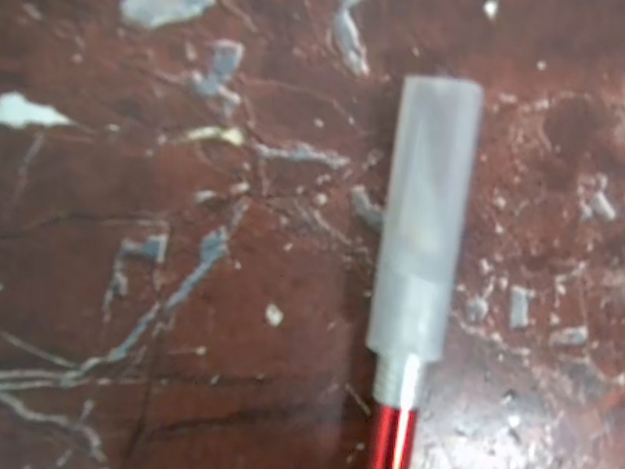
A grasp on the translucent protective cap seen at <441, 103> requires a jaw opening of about 13 millimetres.
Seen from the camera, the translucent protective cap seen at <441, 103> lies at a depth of 85 millimetres.
